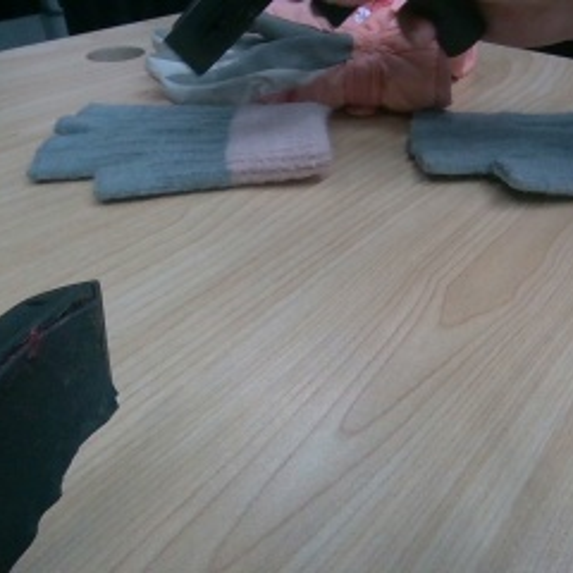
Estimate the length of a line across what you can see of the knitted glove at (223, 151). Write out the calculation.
Actual span ≈ 15.8 cm
Endpoints: (36, 153), (330, 150)
Apparent span = √((330 − 36)² + (153 − 150)²) = 294 px
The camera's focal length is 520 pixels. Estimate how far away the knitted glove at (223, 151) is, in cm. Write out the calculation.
Distance from the camera = focal length × actual span ÷ apparent span = 520 × 15.8 ÷ 294 = 27.9 cm
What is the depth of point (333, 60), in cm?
32.2
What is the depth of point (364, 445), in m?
0.147
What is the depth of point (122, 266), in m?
0.212
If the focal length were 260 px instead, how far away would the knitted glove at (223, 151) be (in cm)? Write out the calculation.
Distance from the camera = focal length × actual span ÷ apparent span = 260 × 15.8 ÷ 294 = 14.0 cm
